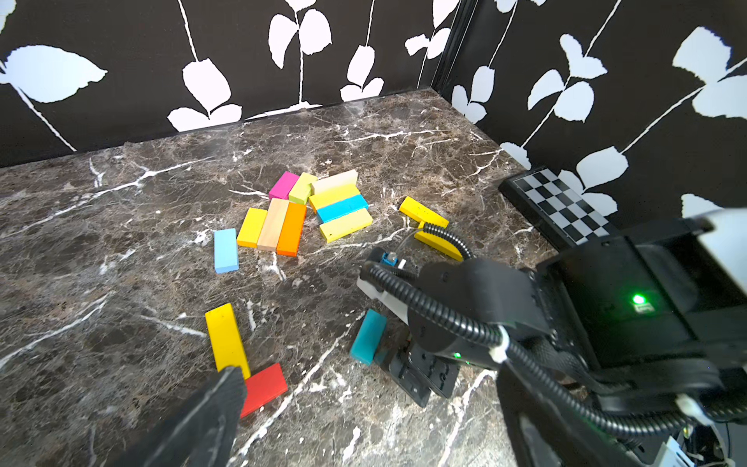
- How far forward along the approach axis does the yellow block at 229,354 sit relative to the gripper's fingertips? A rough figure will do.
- around 14 cm
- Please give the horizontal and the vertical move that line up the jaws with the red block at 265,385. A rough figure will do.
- 11 cm to the left, then 19 cm down
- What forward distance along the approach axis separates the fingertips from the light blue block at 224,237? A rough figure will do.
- around 28 cm
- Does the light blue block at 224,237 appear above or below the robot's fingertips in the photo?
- above
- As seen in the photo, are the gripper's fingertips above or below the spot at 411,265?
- below
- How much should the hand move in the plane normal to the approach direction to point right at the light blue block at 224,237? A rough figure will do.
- 21 cm to the left, then 10 cm down
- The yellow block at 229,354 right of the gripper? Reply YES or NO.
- NO
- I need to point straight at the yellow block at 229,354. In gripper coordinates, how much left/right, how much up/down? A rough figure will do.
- 16 cm to the left, then 17 cm down
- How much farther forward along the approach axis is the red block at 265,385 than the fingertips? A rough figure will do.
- around 12 cm
